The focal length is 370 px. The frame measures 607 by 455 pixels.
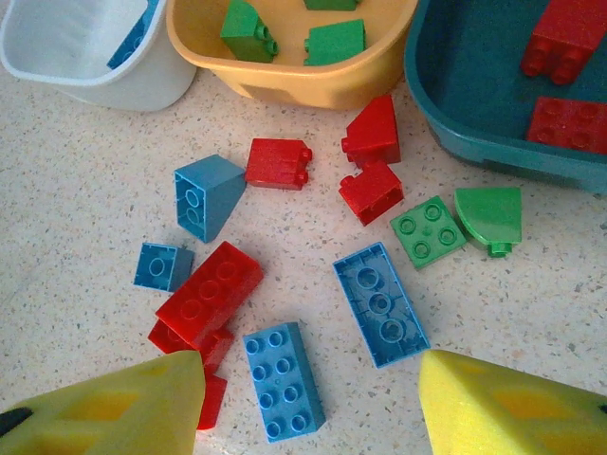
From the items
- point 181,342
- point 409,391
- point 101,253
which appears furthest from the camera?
point 101,253

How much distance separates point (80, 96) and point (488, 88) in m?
0.300

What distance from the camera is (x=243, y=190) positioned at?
27.4cm

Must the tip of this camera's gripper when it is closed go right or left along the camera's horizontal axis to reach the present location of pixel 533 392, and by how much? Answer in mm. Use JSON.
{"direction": "right", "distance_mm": 42}

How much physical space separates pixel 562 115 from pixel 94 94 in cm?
31.0

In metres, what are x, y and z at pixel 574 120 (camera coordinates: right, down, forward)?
(0.143, -0.059, 0.195)

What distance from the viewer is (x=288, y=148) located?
25.3cm

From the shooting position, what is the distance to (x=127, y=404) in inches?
2.70

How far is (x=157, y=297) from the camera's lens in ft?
0.923

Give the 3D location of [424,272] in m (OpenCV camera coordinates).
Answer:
(0.072, 0.025, 0.225)

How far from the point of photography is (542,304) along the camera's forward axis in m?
0.202

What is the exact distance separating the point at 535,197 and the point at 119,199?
30.7 cm

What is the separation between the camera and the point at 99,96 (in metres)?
0.277

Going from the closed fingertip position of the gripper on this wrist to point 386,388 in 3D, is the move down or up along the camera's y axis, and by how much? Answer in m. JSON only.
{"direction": "down", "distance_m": 0.058}

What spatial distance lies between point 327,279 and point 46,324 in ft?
0.813

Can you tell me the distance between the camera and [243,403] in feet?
0.802

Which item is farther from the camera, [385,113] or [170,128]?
[170,128]

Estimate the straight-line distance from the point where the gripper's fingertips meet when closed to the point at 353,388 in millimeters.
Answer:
148

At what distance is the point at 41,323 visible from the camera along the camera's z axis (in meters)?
0.313

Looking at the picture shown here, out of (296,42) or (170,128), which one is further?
(170,128)

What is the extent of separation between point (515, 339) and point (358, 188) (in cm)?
12.1

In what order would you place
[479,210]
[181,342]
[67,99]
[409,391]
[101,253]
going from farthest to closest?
[67,99], [101,253], [181,342], [409,391], [479,210]

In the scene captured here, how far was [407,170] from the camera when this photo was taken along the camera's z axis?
0.788ft

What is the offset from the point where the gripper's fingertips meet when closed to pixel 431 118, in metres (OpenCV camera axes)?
(0.059, -0.088, 0.083)

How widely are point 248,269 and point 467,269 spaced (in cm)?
13.3

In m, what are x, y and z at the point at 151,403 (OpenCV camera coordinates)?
(-0.028, 0.031, 0.066)

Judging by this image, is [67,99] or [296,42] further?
[67,99]
